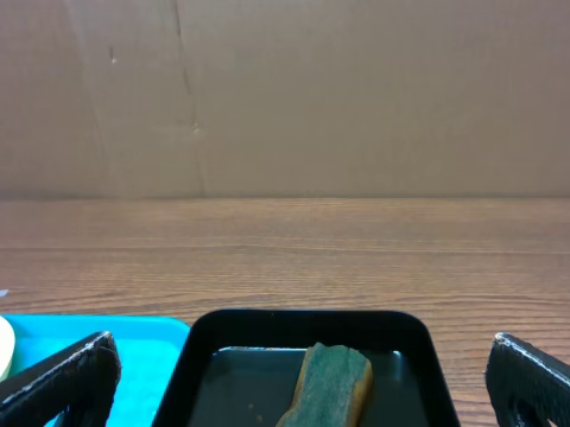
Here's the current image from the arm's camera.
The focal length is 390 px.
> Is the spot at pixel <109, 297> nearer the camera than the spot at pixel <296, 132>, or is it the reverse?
The spot at pixel <109, 297>.
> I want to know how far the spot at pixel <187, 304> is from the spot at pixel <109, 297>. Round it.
~0.09 metres.
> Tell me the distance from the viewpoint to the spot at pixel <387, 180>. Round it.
~0.62 metres.
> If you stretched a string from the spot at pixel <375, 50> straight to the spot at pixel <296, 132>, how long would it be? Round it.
~0.16 metres.
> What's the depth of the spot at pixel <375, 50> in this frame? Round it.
~0.53 metres.
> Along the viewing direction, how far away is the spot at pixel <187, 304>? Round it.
~0.40 metres.
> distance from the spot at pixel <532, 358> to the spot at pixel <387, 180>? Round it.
~0.56 metres.
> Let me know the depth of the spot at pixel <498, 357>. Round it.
~0.09 metres.
